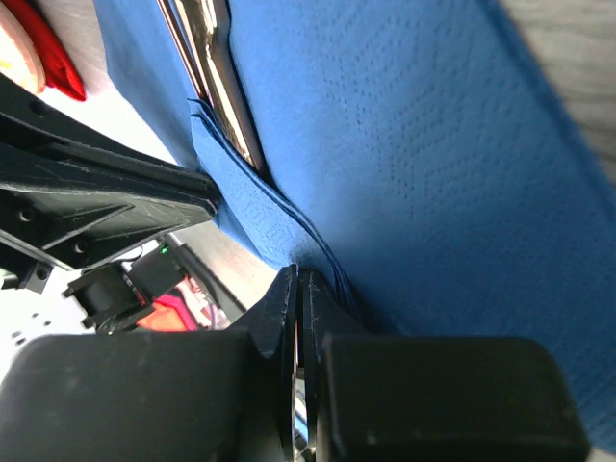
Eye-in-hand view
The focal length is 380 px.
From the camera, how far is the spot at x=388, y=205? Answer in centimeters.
8.2
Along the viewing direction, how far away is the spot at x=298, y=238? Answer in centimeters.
12.9
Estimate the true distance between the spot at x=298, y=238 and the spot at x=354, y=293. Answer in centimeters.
2.6
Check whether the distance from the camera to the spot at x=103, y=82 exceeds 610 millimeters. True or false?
false
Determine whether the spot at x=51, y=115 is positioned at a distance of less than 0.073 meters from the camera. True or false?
false
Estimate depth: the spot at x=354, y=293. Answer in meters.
0.123
